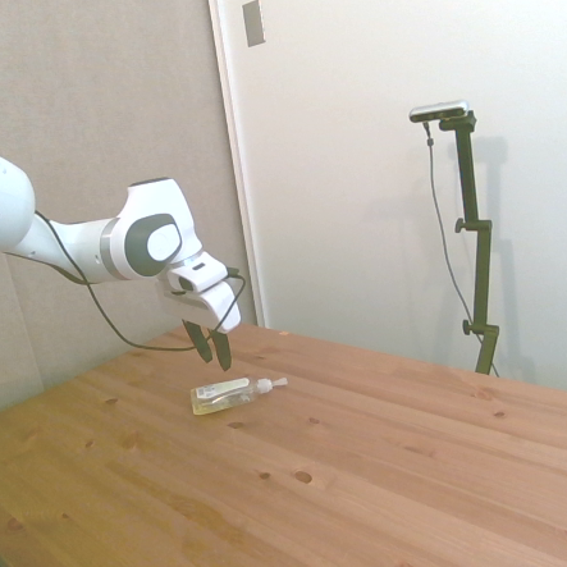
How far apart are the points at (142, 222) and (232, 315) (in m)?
0.203
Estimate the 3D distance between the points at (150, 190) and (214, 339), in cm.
27.2
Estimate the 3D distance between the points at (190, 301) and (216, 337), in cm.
7.5
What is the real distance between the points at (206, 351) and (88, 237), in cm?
31.2
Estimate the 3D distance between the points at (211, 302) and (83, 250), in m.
0.201
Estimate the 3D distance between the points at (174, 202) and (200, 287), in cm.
13.5
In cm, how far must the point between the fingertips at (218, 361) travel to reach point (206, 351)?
3.0
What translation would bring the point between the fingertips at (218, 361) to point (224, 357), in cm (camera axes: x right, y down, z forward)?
1.5, -1.4, -3.6
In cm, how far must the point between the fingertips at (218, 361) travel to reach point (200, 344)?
4.4
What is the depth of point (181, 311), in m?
0.887
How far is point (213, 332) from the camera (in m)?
0.847
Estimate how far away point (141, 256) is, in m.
0.701
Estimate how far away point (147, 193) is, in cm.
75.2
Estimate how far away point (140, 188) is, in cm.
75.6
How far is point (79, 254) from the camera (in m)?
0.734
